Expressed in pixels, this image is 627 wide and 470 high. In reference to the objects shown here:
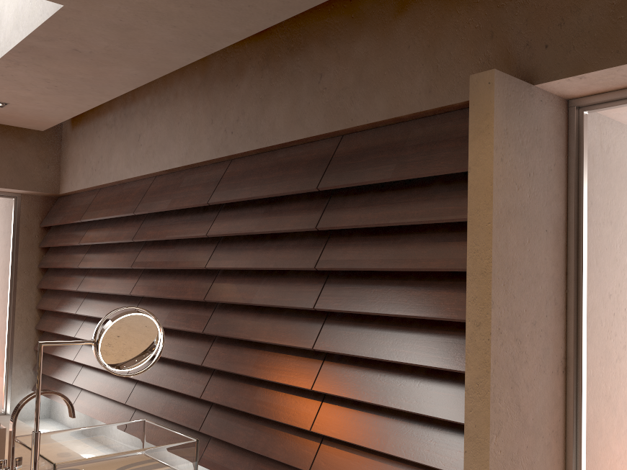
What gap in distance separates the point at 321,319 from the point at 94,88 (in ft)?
7.65

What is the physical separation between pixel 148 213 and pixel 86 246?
111 centimetres

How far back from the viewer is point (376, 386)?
2712 millimetres

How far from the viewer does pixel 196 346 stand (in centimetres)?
387

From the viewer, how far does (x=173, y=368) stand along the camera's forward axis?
13.4 ft

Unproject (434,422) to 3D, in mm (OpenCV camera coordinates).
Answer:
(482, 750, 2523)

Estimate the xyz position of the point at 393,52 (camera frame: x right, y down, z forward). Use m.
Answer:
(0.36, -0.80, 2.83)

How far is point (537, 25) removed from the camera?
7.54 ft

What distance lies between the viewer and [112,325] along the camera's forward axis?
5.42 feet

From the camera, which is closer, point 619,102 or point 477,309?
point 477,309

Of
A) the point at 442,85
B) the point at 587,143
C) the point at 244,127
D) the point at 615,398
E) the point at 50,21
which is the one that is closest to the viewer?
the point at 615,398

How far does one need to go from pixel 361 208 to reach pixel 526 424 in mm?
1159

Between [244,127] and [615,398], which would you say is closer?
[615,398]

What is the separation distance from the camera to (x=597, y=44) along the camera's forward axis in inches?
83.4

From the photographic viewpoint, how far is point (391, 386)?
265 centimetres

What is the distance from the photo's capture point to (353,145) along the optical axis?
9.99 ft

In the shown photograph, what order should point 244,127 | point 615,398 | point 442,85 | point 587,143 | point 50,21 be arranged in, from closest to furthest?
point 615,398
point 587,143
point 442,85
point 50,21
point 244,127

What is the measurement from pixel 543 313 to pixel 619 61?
0.89m

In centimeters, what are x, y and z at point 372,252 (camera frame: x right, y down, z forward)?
(26, 8, 279)

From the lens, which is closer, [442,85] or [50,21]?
[442,85]

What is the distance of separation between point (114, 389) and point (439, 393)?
2.95 meters

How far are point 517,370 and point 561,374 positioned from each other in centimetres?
31

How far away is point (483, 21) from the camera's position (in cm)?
248
